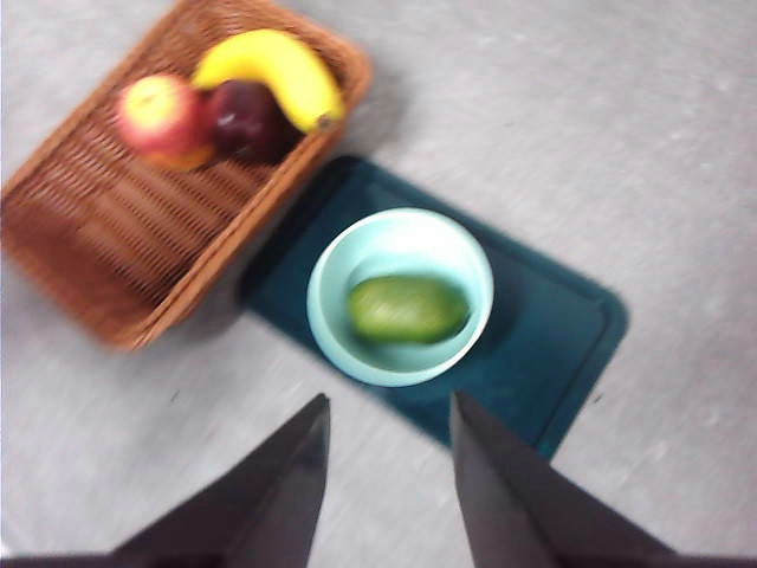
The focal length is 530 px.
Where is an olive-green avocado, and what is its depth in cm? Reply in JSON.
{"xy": [407, 308], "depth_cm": 35.2}
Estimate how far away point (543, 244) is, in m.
0.41
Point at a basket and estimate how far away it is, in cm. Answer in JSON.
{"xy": [154, 213], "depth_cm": 45.2}
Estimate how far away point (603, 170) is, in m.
0.42
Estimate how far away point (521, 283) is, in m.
0.40
